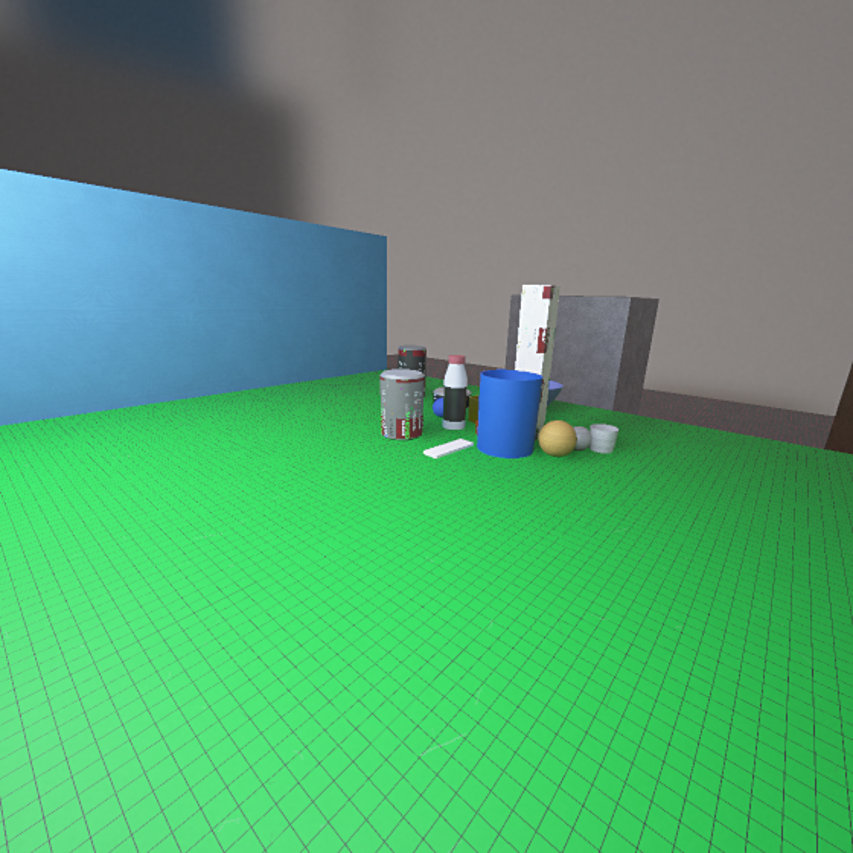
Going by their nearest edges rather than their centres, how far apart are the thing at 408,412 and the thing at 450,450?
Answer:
55 millimetres
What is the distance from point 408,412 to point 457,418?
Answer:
116 millimetres
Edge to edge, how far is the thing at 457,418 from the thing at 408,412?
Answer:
53 millimetres
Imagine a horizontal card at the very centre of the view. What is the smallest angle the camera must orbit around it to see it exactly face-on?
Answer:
73 deg
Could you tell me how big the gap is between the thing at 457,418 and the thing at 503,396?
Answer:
70 millimetres
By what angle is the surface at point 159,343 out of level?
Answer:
90 deg
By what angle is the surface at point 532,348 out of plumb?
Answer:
0 deg
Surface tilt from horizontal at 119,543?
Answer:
0 deg
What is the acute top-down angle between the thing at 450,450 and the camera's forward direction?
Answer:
45 deg
